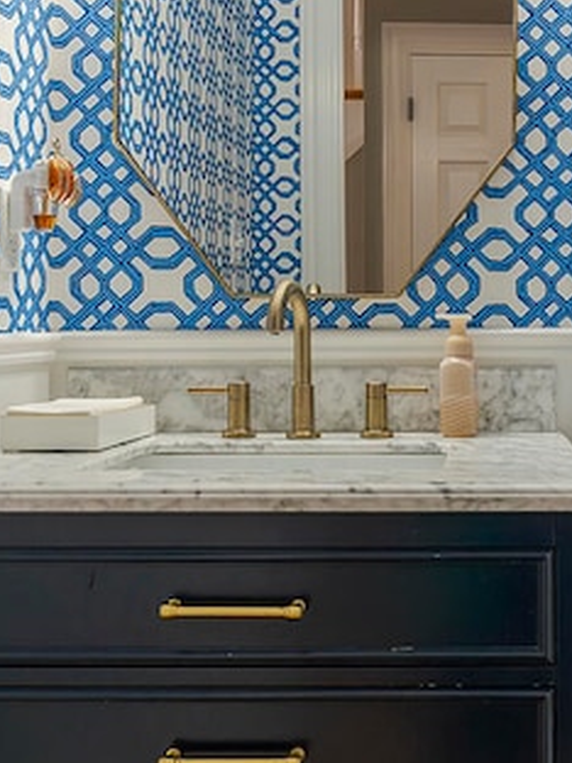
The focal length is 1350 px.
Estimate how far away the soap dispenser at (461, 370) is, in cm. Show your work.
Endpoints: (459, 316), (458, 439)
True size ≈ 17.9 cm
Size in pixels = √((459 − 458)² + (439 − 316)²) = 123 px
Depth = focal length × true size / size in pixels = 1350 × 17.9 / 123 = 196.5 cm
